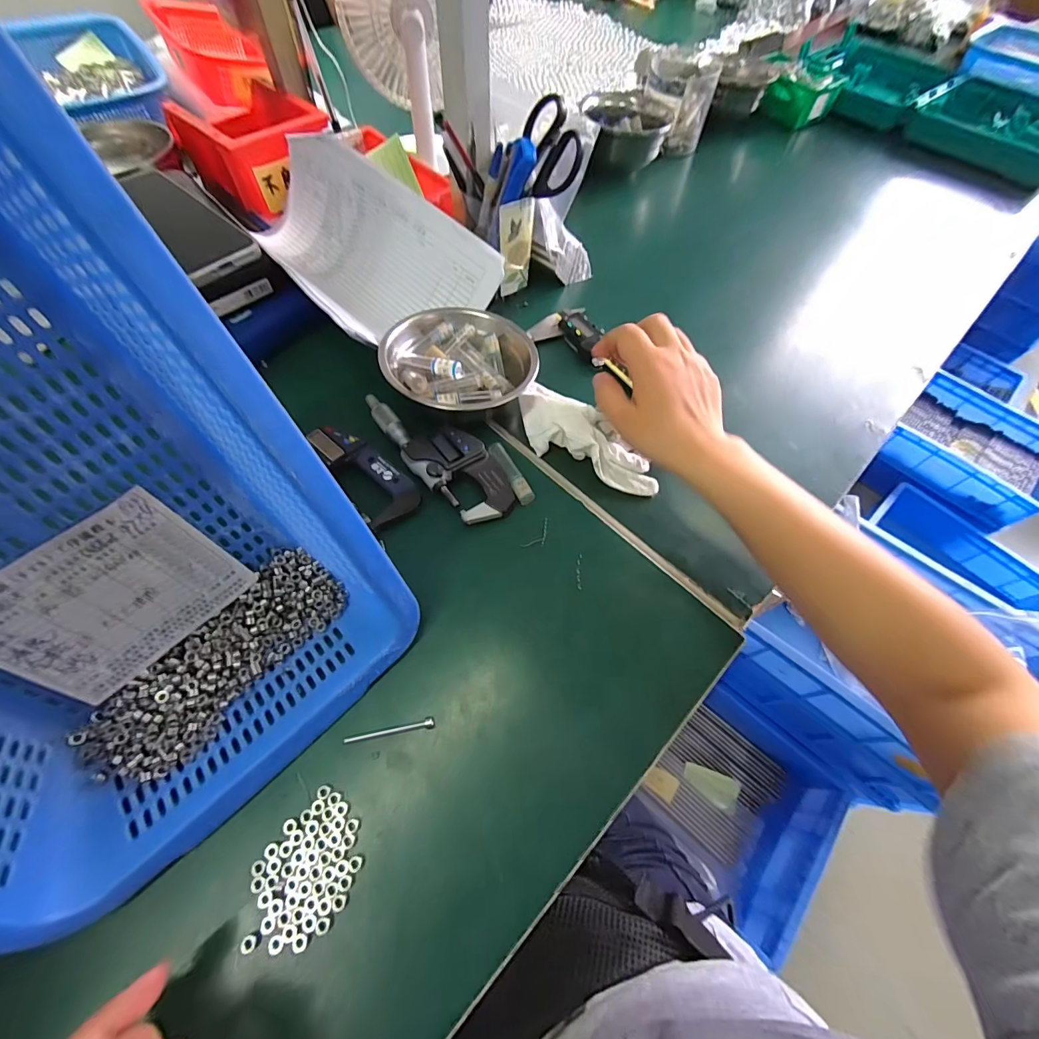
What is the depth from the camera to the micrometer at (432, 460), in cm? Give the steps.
Opposite edges: (369, 395), (500, 518)
True size parallel to the image plane ≈ 14.7 cm
Size in the image = √((500 − 369)² + (518 − 395)²) = 180 px
Focal length ≈ 440 px
Distance = focal length × true size ÷ size in the image = 440 × 14.7 ÷ 180 = 35.9 cm
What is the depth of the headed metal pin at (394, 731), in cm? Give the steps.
Opposite edges: (344, 744), (435, 721)
True size parallel to the image plane ≈ 5.9 cm
Size in the image = √((435 − 344)² + (744 − 721)²) = 94 px
Distance = focal length × true size ÷ size in the image = 440 × 5.9 ÷ 94 = 27.6 cm
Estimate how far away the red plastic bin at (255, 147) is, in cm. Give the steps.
Opposite edges: (164, 105), (289, 171)
True size parallel to the image plane ≈ 17.1 cm
Size in the image = √((289 − 164)² + (171 − 105)²) = 141 px
Distance = focal length × true size ÷ size in the image = 440 × 17.1 ÷ 141 = 53.4 cm
